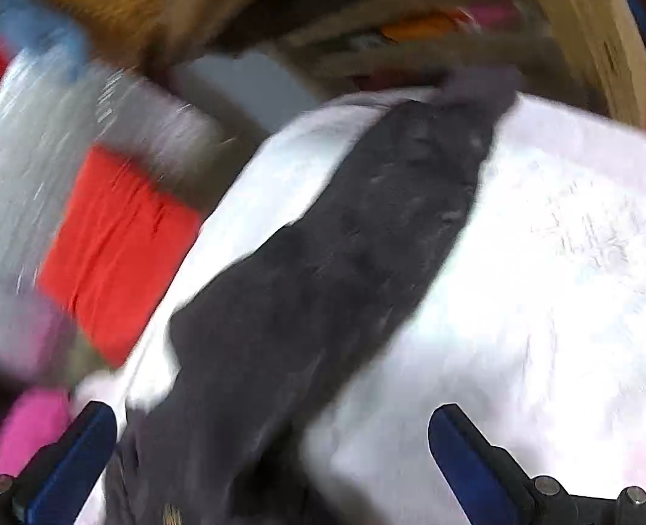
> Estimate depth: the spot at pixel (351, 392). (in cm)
24.8
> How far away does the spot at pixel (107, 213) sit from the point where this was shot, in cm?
73.7
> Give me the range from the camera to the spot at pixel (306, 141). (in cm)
48.9
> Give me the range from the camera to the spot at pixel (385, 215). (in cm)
26.0
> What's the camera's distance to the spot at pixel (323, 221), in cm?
29.6
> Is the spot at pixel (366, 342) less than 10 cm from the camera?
no
